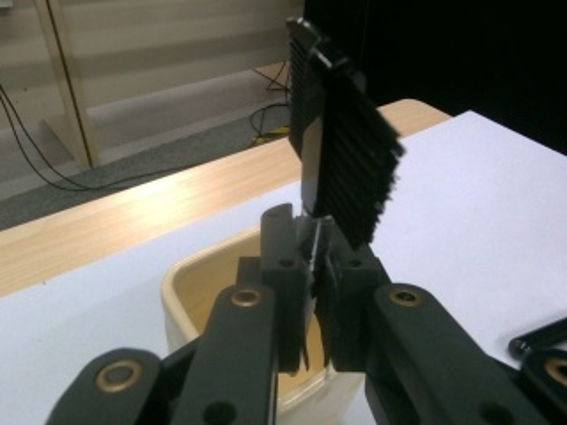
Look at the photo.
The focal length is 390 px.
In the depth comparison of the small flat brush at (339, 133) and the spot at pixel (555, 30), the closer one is the small flat brush at (339, 133).
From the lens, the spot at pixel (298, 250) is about 8.5 centimetres away.
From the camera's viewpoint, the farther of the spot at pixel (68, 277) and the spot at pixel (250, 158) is the spot at pixel (250, 158).
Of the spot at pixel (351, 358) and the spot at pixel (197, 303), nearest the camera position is the spot at pixel (351, 358).
